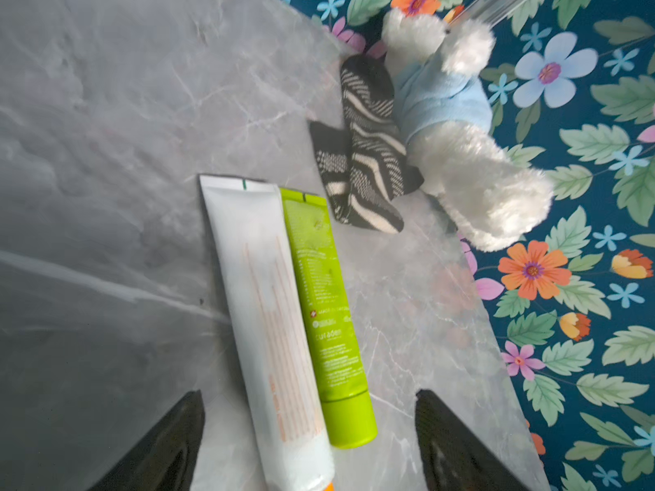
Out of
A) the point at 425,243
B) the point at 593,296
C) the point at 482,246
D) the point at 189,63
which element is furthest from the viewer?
the point at 593,296

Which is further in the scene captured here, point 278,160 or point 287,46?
point 287,46

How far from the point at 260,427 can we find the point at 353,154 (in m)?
0.21

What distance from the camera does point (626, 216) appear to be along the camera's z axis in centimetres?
38.8

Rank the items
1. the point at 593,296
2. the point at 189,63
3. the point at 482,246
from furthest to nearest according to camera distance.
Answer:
the point at 593,296
the point at 482,246
the point at 189,63

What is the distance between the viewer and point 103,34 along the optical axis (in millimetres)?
139

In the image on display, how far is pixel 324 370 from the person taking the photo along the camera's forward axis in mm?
154

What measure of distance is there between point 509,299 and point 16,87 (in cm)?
58.7

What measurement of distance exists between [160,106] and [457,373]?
1.155 feet

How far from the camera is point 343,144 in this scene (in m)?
0.26

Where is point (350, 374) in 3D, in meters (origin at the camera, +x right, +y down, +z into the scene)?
(0.013, 0.069, 0.158)

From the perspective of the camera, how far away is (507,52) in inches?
17.55

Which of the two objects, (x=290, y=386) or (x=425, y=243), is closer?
(x=290, y=386)

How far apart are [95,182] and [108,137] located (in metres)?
0.02

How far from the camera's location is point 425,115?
31.9 cm

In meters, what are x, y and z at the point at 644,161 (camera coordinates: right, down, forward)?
(0.408, -0.102, 0.374)

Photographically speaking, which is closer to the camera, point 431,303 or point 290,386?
point 290,386

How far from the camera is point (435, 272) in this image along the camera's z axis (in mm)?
349

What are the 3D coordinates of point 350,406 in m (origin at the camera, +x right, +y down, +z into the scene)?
(0.012, 0.083, 0.152)

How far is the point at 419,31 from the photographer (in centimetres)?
34.1

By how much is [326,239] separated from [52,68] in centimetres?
16.0

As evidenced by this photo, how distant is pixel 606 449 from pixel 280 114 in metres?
0.62

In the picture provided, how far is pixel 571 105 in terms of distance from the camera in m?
0.41
